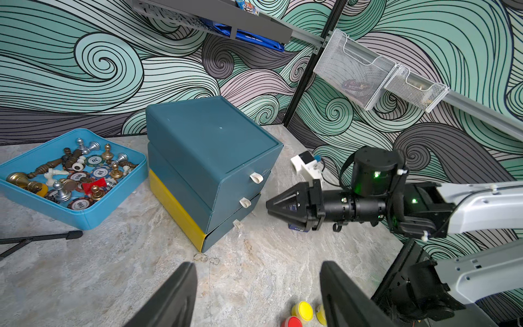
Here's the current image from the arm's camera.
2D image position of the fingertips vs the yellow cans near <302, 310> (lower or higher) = higher
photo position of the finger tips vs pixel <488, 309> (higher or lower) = higher
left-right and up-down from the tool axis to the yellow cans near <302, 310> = 8.7 cm right and 30.9 cm down
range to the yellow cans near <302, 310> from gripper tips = 35.0 cm
